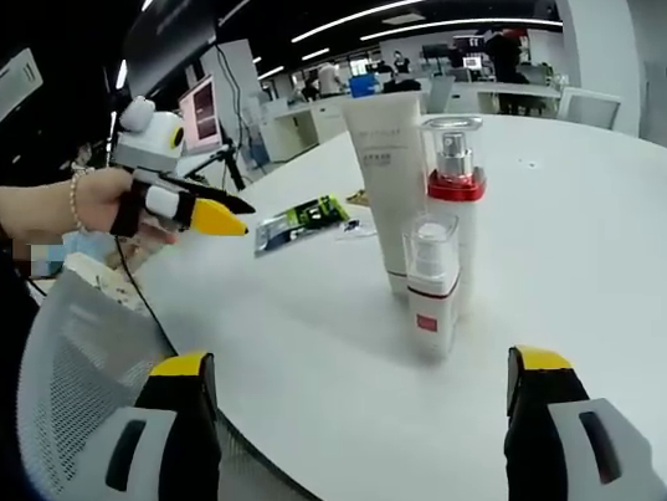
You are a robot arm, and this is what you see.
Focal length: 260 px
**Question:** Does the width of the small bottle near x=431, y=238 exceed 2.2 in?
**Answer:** No

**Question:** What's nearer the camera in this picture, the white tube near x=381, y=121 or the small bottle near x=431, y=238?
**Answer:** small bottle

